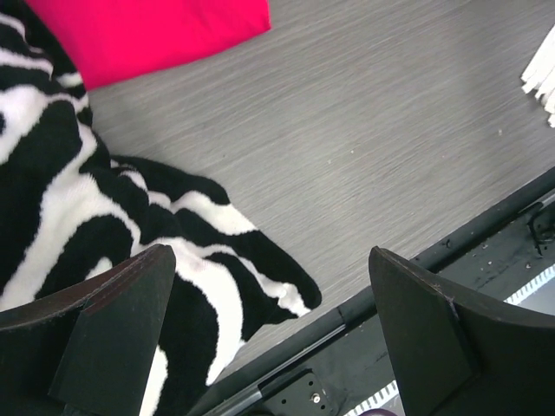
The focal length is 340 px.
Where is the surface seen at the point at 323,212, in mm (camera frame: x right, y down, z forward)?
(57, 4, 427)

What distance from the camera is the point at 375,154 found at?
0.442 m

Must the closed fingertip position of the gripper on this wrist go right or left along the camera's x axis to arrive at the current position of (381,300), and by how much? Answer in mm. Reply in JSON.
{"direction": "right", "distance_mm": 44}

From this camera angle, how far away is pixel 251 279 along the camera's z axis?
1.059 feet

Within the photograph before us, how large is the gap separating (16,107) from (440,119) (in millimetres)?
472

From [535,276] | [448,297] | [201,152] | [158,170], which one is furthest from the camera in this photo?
[535,276]

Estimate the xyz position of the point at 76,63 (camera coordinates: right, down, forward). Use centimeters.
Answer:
(-18.8, -13.6, 31.4)

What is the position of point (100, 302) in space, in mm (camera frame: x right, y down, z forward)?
(-46, 24, 87)

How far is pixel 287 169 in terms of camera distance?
40.8cm

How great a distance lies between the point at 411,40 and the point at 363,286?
13.06 inches

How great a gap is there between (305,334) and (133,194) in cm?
29.6

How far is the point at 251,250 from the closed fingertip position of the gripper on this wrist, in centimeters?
23.9

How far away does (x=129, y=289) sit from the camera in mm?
104

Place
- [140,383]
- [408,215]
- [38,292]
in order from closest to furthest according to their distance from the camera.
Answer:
[140,383]
[38,292]
[408,215]

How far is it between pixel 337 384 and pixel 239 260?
25.5cm

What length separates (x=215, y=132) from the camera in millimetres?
379

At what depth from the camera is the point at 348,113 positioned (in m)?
0.426

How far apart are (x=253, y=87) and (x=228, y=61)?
0.038m

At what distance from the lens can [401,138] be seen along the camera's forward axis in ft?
1.485

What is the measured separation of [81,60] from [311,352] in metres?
0.421

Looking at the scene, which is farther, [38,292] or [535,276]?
[535,276]

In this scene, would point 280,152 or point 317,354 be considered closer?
point 280,152

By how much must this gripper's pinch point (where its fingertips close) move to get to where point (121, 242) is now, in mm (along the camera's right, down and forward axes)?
(-104, 4, 83)

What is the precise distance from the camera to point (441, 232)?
48.6 cm

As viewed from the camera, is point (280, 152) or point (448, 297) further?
point (280, 152)

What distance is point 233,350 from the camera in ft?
1.030

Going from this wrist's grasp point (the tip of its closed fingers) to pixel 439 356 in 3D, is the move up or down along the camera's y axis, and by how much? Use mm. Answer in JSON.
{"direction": "down", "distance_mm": 20}
